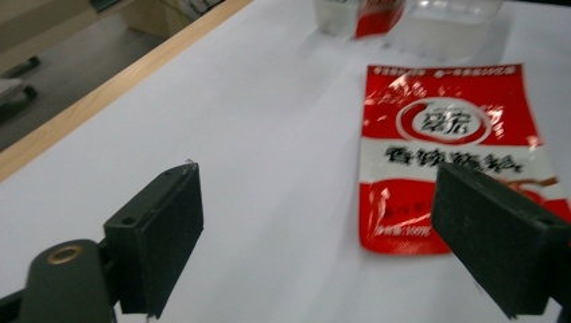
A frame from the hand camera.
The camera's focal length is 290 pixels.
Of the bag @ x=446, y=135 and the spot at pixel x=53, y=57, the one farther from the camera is the spot at pixel x=53, y=57.
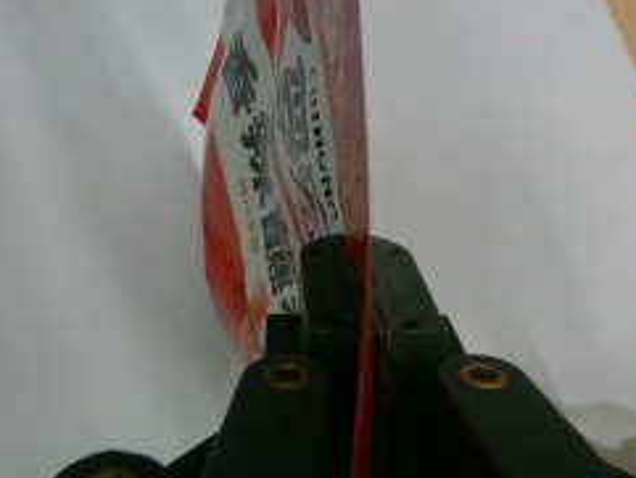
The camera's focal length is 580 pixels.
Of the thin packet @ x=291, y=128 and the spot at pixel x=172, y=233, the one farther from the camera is the spot at pixel x=172, y=233.
